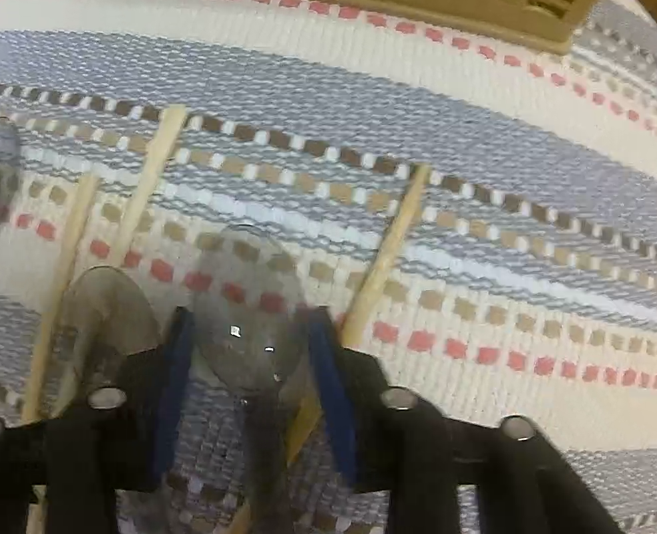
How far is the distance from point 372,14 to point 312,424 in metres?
0.17

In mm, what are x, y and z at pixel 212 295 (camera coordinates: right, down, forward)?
(-38, 10, 134)

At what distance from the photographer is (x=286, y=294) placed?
0.14 metres

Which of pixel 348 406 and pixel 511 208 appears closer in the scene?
pixel 348 406

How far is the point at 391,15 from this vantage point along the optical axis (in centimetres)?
16.0

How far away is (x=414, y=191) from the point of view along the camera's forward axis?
0.480 ft

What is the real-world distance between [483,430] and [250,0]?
0.605 feet

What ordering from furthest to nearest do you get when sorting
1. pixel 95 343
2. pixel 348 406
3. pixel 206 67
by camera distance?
pixel 206 67 > pixel 95 343 > pixel 348 406

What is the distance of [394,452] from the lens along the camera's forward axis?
0.248 feet

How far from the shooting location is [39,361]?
0.404ft

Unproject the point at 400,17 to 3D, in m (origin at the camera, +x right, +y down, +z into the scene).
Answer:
(0.037, -0.110, 0.160)

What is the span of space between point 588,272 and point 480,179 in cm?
6.3

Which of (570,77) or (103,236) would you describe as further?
(570,77)

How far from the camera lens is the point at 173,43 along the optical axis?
149 millimetres

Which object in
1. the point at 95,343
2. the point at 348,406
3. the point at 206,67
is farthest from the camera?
the point at 206,67

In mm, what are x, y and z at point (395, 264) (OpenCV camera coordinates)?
(23, 0, 141)

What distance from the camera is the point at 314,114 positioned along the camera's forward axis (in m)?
0.15

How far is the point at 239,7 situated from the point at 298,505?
0.20 meters

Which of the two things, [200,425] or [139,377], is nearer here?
[139,377]

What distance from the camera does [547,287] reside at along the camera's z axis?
145 millimetres

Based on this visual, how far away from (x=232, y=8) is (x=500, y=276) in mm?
159

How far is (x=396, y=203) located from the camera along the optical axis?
0.14 m

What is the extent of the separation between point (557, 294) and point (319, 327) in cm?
9.9
